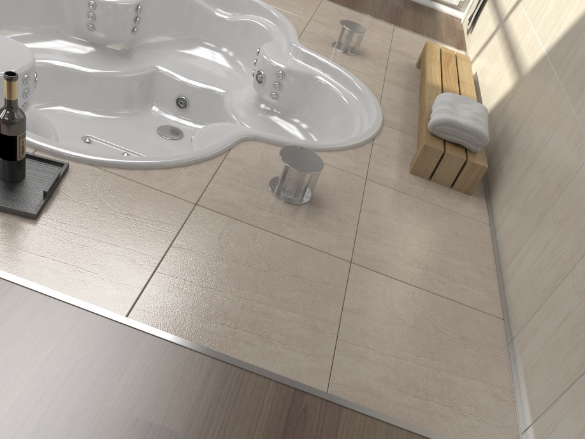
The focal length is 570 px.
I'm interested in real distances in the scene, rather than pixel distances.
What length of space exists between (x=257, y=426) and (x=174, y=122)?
7.73 ft

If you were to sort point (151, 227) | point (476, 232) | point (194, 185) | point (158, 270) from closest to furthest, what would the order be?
point (158, 270) < point (151, 227) < point (194, 185) < point (476, 232)

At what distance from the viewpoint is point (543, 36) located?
2365mm

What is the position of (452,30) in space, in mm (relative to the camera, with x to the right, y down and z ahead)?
(1141, -1348, 4054)

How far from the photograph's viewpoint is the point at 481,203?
7.31 ft

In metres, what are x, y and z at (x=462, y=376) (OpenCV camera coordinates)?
(0.44, 0.41, 1.48)

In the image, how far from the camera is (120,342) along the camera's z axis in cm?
125

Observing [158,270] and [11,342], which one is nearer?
[11,342]

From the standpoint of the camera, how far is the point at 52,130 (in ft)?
7.99

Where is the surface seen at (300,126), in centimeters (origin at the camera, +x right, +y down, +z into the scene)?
(4, -49, 299)

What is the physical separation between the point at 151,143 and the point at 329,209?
1.48 meters

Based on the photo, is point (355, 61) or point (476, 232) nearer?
point (476, 232)

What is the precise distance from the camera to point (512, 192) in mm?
2068

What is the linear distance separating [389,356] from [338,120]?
159cm

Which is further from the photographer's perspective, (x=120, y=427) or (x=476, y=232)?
(x=476, y=232)

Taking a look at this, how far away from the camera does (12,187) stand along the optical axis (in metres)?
1.51

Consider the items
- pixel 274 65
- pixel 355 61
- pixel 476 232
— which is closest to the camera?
pixel 476 232

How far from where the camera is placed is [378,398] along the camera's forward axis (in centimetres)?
135

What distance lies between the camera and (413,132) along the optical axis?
254 cm

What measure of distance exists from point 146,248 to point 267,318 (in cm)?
38

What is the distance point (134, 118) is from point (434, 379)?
7.62 feet

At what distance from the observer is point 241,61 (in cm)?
338

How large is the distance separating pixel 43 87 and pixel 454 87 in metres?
2.08
